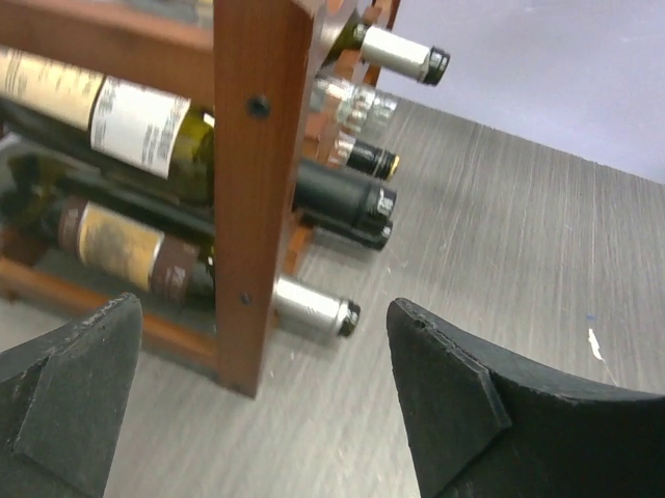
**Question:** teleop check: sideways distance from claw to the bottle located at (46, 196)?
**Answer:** left by 16.2 cm

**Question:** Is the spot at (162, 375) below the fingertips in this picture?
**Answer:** yes

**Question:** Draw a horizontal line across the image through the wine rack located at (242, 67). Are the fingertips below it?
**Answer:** yes

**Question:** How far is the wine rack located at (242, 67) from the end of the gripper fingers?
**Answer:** approx. 7.5 cm

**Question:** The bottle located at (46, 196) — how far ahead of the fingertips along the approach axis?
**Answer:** approx. 15.9 cm

